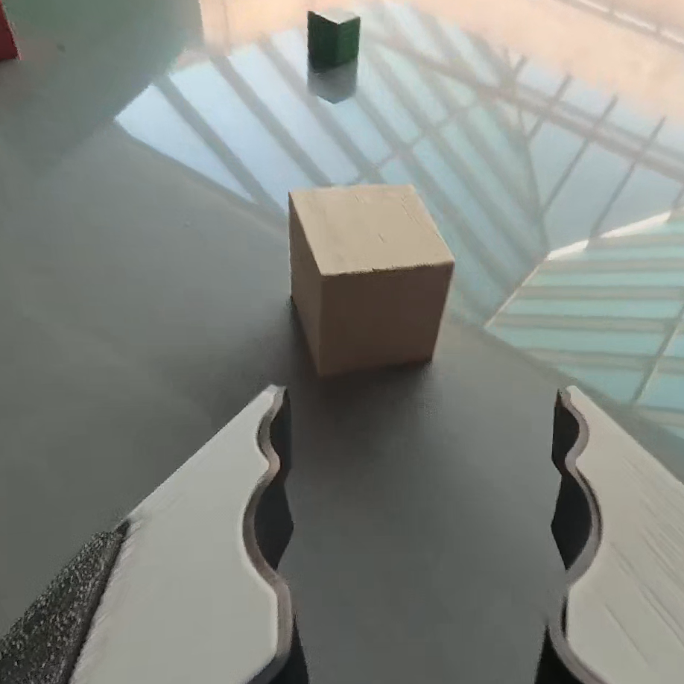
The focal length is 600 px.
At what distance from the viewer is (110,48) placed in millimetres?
434

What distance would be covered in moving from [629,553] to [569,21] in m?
0.59

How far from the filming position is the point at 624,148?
1.338 feet

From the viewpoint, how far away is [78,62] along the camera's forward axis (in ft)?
1.37

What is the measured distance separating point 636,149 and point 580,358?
0.22 metres

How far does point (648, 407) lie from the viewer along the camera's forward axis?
0.24 m

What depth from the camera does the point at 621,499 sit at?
8.8 centimetres

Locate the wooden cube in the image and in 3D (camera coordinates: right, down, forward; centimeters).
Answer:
[369, 275], at (1.2, -2.1, 21.9)

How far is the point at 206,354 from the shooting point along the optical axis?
254mm

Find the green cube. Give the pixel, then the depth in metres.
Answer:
[332,37], 0.438 metres

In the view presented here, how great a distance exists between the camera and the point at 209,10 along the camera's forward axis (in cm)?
49.0

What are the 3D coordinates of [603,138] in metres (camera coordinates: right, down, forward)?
(0.181, -0.133, 0.415)

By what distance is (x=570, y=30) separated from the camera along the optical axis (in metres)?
0.54

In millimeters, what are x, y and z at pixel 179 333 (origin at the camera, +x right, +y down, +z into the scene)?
(-63, 0, 262)

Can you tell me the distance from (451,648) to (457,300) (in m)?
0.16
